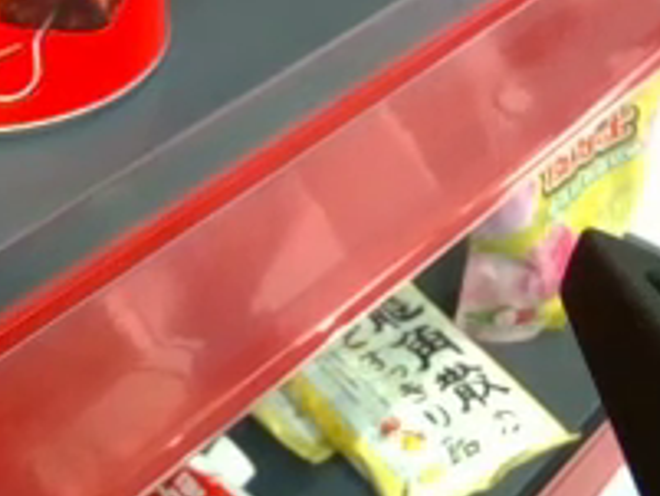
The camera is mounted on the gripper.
[request] Need depth of point (303, 162) from the camera.
Options: 40.5 centimetres | 28.5 centimetres | 14.1 centimetres | 20.0 centimetres
[reply] 20.0 centimetres
[request] How much is the distance from point (333, 50) to point (303, 162)?
[reply] 2.8 centimetres
[request] From the viewpoint of this shot, is point (8, 284) under 7.1 centimetres away?
Options: No | Yes
[reply] No
